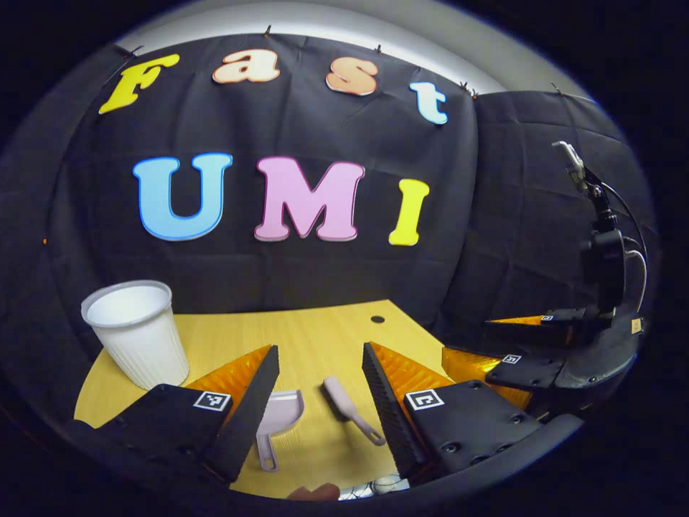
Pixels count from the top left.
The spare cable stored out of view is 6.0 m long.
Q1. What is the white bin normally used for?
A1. It is normally used for holding trash.

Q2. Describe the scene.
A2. A gripper with black and orange fingers is held over a light wooden table with a white bin, a small dustpan and a small brush on it. Behind the table, colorful letters are attached to a black cloth backdrop. Another robot arm or gripper is visible on the right.

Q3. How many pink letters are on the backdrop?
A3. One

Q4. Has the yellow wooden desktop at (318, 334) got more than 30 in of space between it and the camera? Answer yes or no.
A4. No

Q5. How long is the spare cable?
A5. 6.0 m

